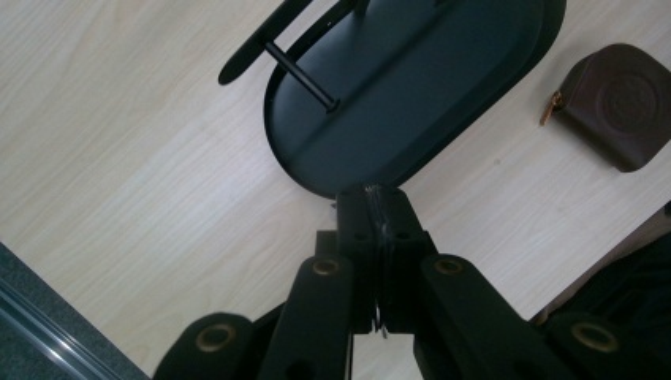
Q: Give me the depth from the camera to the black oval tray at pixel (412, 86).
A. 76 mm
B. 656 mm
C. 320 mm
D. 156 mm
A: C. 320 mm
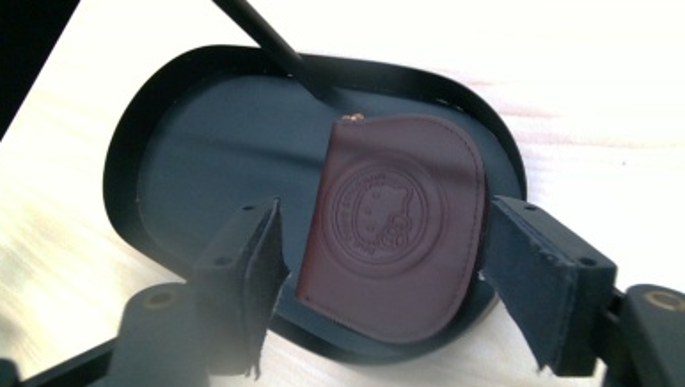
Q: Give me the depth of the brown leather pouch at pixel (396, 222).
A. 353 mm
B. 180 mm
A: B. 180 mm
